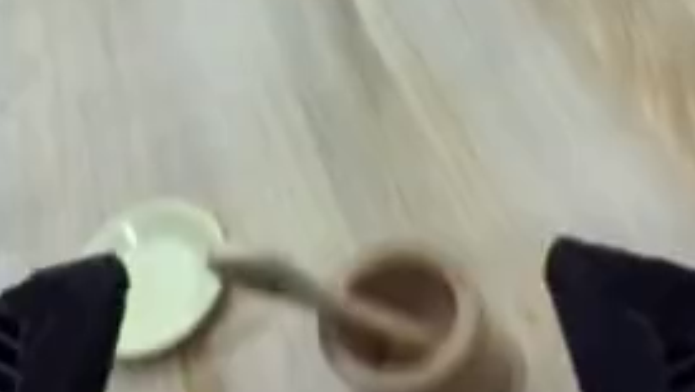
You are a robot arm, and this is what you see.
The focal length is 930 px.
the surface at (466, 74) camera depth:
0.442m.
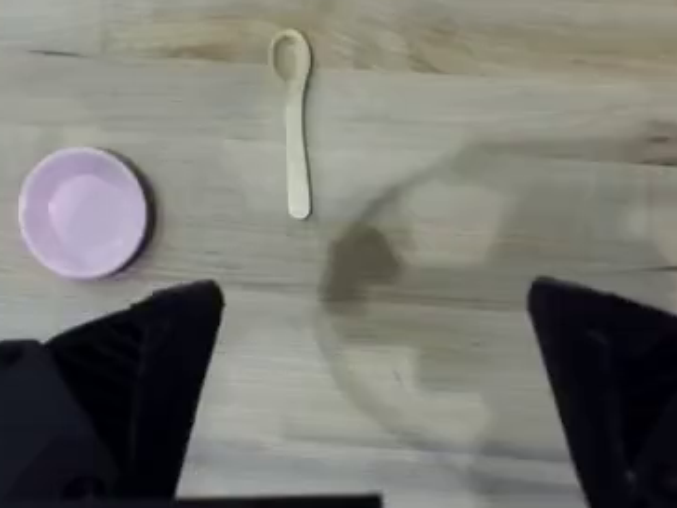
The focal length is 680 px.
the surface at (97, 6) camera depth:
0.416m.
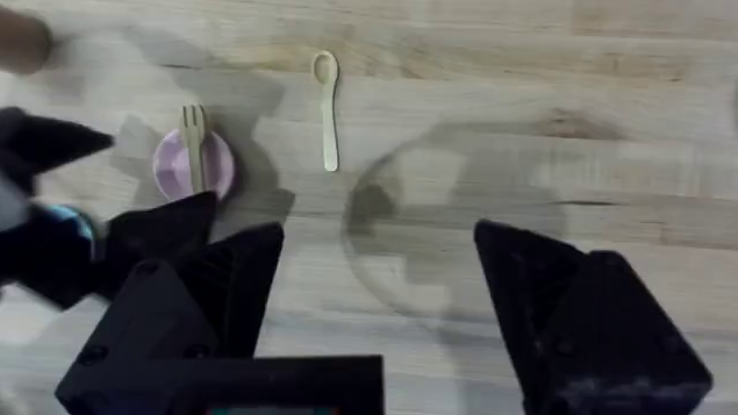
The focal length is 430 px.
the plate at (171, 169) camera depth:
0.412m.
